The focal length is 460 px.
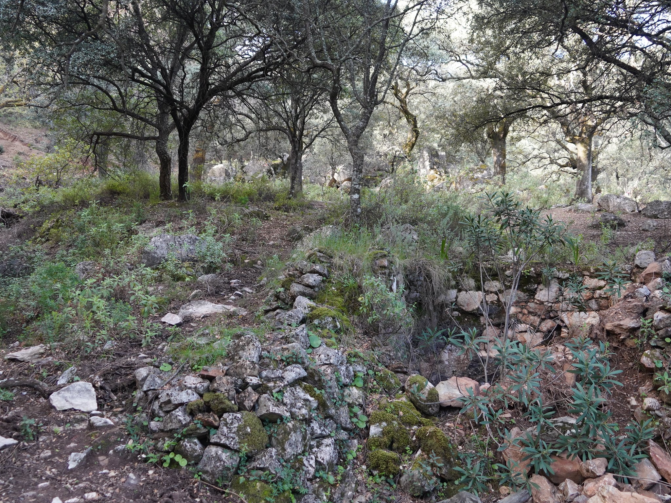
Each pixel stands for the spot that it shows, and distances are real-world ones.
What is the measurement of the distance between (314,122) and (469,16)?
10.6m

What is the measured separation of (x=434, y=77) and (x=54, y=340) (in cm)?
1114

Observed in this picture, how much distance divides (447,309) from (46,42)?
25.4ft

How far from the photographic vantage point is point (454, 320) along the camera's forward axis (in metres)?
5.52

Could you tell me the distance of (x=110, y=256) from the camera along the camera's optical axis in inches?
249

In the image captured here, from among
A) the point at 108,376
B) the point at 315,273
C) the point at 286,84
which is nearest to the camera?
the point at 108,376

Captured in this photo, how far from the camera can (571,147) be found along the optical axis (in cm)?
1743

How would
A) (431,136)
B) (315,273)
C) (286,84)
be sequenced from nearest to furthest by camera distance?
(315,273) < (286,84) < (431,136)

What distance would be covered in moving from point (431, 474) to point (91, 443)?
2.36 m

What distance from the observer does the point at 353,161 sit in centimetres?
737

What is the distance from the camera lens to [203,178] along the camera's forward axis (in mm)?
15781

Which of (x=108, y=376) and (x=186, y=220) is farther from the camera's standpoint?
(x=186, y=220)

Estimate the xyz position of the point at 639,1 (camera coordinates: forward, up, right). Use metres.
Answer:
(7.04, 3.91, 4.77)

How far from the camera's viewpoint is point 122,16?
9.19 m

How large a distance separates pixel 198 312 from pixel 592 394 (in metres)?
3.70

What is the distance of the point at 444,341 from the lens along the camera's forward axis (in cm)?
574

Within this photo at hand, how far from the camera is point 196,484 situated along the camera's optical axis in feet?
9.56

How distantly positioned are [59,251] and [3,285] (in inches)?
49.8

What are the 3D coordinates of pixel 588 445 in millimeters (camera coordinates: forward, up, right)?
(3417, -1485, 1938)

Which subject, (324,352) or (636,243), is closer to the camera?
(324,352)

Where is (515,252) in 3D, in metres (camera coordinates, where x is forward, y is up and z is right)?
(4.69, -0.01, 1.87)

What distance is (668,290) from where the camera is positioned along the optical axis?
461cm
